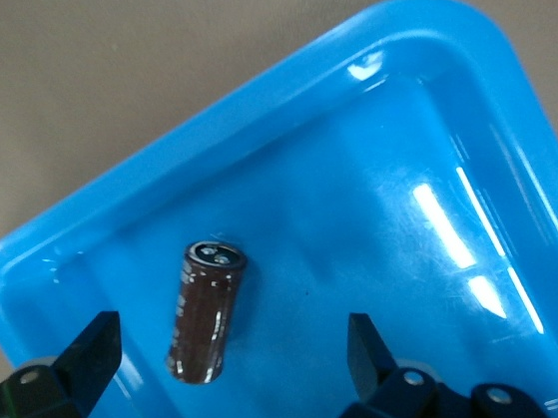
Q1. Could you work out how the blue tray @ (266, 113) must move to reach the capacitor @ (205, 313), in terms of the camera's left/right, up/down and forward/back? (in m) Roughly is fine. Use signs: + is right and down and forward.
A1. [-0.03, +0.09, +0.03]

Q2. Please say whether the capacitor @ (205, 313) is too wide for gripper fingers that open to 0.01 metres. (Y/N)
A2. Y

